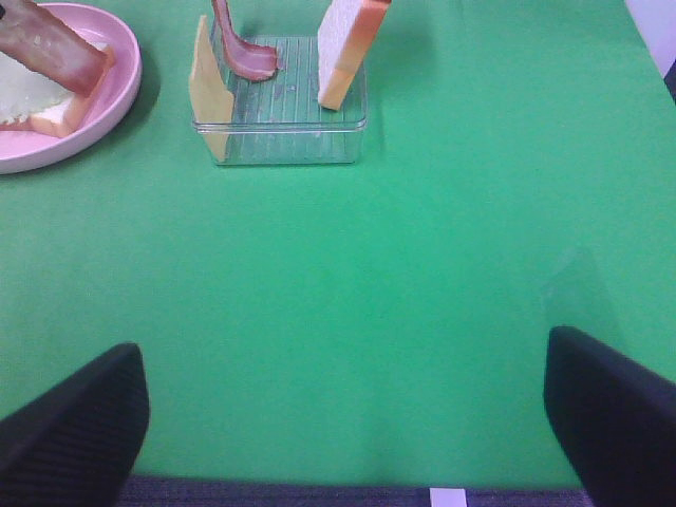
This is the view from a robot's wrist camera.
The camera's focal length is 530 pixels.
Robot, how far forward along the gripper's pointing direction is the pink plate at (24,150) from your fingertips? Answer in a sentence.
The forward distance from the fingertips along the gripper's pointing direction to the pink plate is 33.9 centimeters.
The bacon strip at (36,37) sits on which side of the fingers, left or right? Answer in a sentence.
To line up with the bacon strip at (36,37), the gripper must shift left.
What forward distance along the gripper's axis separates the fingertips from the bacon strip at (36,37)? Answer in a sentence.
For the fingertips to be even with the bacon strip at (36,37), the arm must advance 34.9 centimeters.
